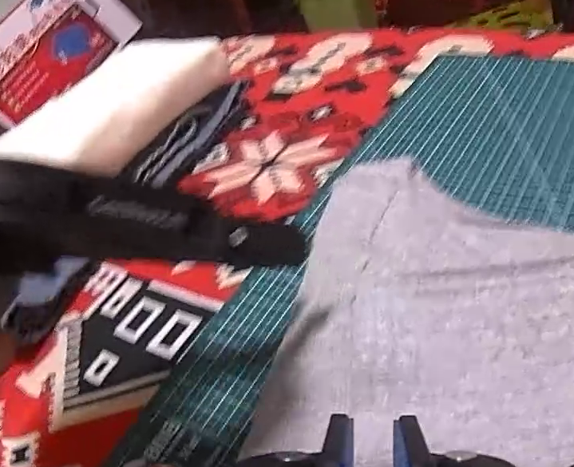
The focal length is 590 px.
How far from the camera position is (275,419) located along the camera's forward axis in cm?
23.3

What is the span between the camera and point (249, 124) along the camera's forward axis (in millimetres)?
498

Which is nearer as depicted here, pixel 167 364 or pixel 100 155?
pixel 167 364

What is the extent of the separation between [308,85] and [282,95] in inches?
0.99

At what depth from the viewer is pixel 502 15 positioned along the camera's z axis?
1.531 metres

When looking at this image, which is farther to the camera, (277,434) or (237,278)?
(237,278)

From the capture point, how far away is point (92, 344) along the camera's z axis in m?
0.343

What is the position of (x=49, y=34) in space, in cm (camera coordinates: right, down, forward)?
(-66.1, -54.9, 147.7)

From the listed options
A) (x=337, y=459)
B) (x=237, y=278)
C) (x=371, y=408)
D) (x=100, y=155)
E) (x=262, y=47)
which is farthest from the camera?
(x=262, y=47)

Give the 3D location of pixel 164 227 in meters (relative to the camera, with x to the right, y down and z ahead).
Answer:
(-0.036, -0.002, 0.171)

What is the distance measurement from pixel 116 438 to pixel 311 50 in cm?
44.2

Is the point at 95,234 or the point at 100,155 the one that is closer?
the point at 95,234

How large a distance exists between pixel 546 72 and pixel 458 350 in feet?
0.958

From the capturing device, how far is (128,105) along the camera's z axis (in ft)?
1.425

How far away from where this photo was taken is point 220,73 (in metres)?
0.490

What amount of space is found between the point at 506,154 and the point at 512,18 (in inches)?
53.75

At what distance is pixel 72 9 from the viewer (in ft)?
5.017

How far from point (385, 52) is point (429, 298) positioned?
34.8 cm

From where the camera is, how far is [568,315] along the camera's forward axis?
8.60 inches

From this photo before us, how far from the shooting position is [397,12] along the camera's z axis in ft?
6.090

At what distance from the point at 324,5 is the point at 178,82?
1449 mm

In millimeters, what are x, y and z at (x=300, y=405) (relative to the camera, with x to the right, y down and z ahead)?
(5, 69, 233)

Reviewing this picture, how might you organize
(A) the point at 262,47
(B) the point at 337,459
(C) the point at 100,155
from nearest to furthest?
(B) the point at 337,459
(C) the point at 100,155
(A) the point at 262,47
